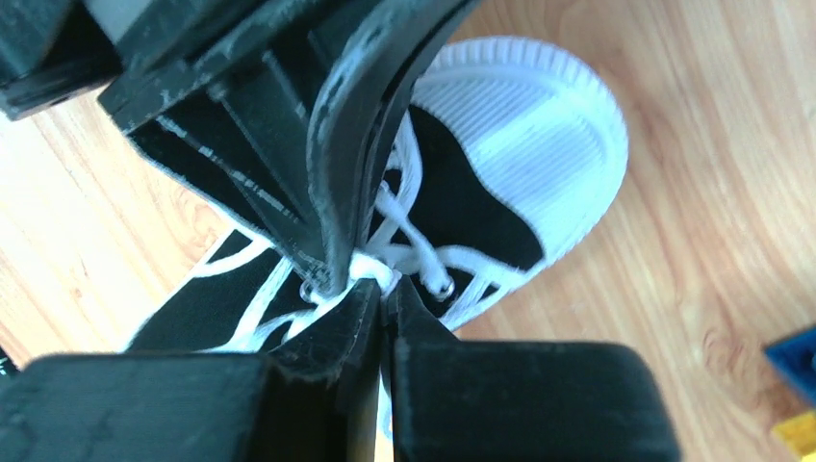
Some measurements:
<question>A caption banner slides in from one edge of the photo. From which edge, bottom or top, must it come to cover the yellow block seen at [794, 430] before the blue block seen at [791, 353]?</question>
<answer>Bottom.</answer>
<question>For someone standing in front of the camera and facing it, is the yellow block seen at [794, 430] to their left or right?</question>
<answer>Left.</answer>
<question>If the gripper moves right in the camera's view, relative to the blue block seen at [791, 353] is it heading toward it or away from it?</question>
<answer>Toward it.</answer>
